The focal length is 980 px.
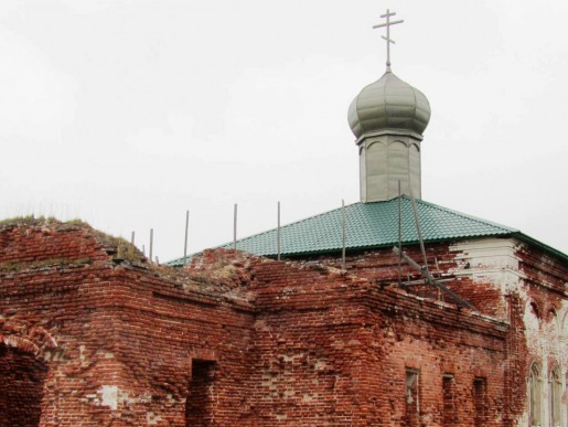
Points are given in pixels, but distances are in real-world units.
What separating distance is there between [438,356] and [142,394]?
5804 mm

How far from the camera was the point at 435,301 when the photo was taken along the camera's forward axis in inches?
650

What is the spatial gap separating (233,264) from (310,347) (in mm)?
1985

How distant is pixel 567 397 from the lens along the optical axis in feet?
76.0

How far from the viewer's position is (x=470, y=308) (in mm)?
19448

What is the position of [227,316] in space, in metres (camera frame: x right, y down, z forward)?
(-0.86, 1.58, 14.98)

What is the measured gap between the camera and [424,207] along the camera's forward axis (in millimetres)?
23654

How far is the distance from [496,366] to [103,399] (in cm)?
929

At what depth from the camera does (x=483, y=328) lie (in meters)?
18.6

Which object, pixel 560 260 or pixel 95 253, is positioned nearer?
pixel 95 253

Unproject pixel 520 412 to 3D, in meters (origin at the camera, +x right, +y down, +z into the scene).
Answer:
(4.80, 4.03, 19.82)

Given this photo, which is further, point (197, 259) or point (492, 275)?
point (492, 275)

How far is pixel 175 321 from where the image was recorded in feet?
45.4

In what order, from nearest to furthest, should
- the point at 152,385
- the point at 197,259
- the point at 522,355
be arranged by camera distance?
1. the point at 152,385
2. the point at 197,259
3. the point at 522,355

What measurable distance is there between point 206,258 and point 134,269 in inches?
136

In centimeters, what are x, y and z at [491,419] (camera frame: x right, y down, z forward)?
(395, 393, 1856)

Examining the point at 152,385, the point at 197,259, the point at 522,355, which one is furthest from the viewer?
the point at 522,355

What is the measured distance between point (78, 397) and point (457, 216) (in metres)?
12.1

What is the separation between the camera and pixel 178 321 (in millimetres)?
13888

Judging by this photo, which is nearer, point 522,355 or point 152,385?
point 152,385

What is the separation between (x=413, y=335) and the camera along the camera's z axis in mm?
15904

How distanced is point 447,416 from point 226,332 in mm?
4567

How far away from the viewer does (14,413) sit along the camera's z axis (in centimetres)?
1462
